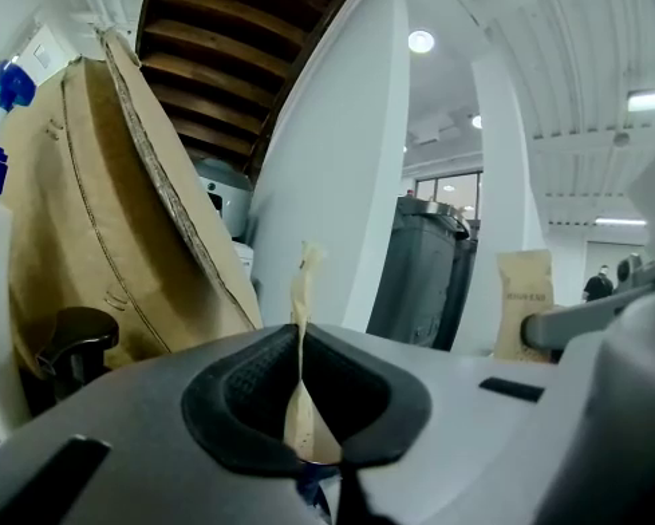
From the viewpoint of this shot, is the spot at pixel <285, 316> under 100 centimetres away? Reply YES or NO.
YES

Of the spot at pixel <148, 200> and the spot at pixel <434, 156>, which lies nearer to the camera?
the spot at pixel <148, 200>

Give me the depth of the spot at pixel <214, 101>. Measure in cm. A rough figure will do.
119 centimetres

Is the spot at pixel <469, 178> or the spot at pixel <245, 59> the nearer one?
the spot at pixel <245, 59>

